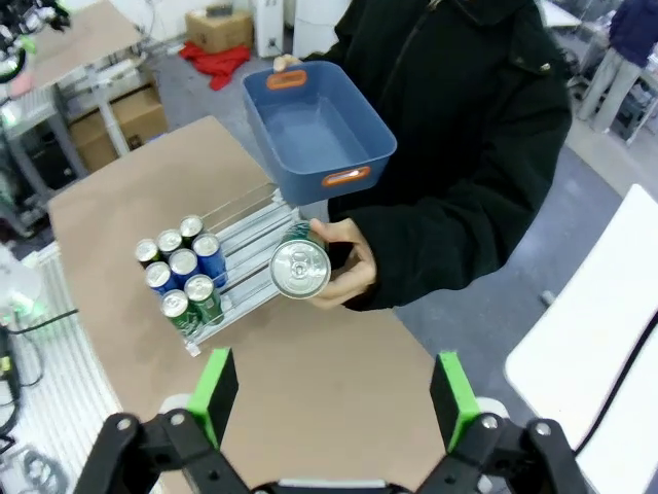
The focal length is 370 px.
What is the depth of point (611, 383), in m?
0.718
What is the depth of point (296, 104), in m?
0.718
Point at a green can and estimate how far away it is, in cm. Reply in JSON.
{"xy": [199, 287], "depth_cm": 63.6}
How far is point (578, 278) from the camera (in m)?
0.877
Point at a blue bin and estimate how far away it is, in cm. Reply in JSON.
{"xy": [327, 146], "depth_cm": 67.6}
